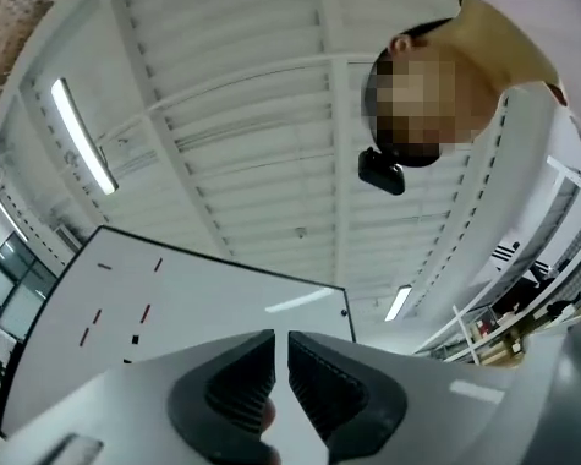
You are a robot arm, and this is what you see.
* **sensor-to-board at column 196, row 301 distance:** 0.6 m
